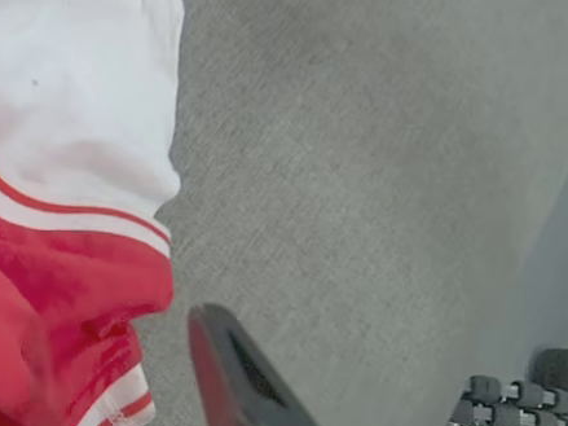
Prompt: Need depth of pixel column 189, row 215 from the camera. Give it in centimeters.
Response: The depth is 23.4 cm.

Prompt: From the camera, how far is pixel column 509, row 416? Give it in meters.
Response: Maybe 0.567 m.

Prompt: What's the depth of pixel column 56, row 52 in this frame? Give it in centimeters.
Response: Somewhere near 19.1 cm.

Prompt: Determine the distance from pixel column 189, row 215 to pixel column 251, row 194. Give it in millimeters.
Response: 30 mm

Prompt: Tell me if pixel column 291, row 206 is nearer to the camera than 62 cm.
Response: yes

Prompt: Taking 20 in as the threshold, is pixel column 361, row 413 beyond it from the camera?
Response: no

